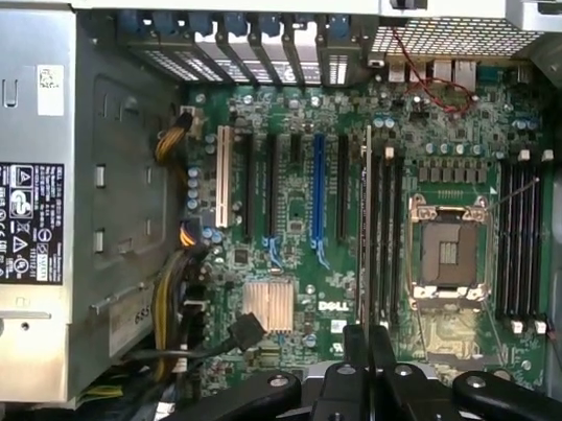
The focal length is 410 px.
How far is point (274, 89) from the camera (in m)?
0.362
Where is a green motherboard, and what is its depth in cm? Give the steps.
Location: (279, 187)
Opposite edges: (200, 232), (549, 225)
Span in the image = √((549 - 200)² + (232 - 225)²) = 349 px
True span ≈ 30.7 cm
Depth = focal length × true span / span in the image = 410 × 30.7 / 349 = 36.1 cm
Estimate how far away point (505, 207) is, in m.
0.362
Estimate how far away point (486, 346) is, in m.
0.367
